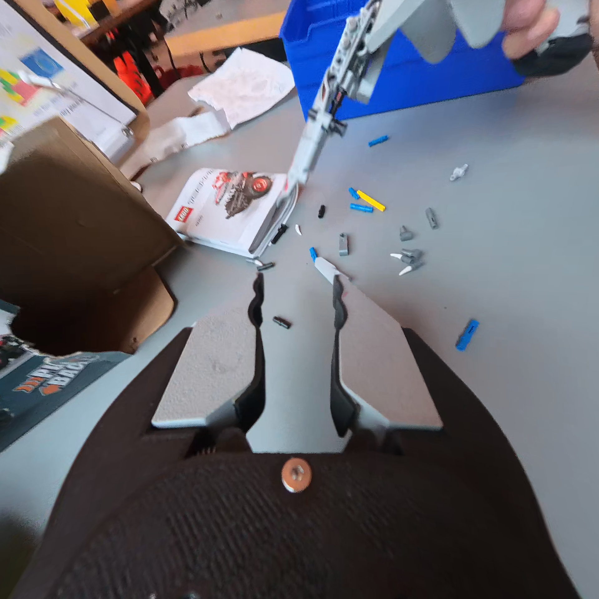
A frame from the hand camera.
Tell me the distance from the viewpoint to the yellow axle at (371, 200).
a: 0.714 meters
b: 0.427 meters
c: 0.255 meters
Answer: c
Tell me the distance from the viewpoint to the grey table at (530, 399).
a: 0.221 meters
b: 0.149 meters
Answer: b
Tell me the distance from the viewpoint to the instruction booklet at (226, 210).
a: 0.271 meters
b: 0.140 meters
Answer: a
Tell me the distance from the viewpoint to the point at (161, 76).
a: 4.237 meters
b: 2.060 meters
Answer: b
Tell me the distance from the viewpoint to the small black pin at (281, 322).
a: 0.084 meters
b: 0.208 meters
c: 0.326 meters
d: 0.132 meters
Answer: b
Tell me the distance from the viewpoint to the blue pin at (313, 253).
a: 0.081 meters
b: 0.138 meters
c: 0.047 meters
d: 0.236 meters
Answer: d
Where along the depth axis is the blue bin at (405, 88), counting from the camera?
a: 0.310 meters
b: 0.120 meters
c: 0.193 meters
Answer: a
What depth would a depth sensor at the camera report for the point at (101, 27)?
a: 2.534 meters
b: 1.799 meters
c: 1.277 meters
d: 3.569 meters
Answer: c
